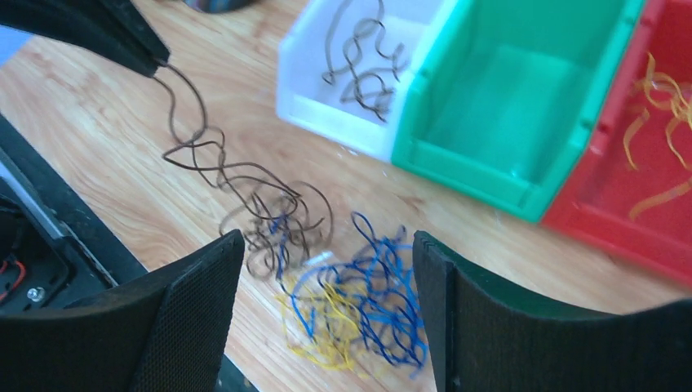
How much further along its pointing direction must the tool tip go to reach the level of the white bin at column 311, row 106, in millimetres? Approximately 181 mm
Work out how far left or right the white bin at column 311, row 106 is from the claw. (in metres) 0.023 m left
